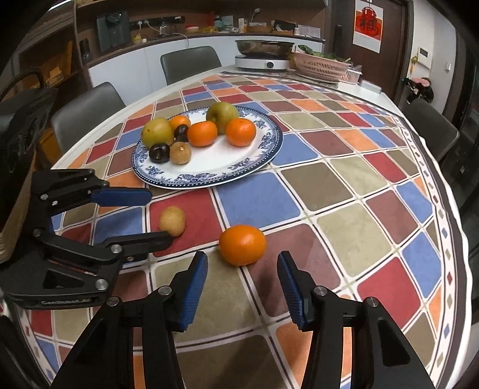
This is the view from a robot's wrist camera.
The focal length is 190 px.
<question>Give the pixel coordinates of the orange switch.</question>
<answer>I don't see any orange switch in this image.</answer>
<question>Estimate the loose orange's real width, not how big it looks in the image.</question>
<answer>Roughly 3.5 centimeters.</answer>
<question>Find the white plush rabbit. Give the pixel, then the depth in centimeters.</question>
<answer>This image doesn't seem to have a white plush rabbit in it.</answer>
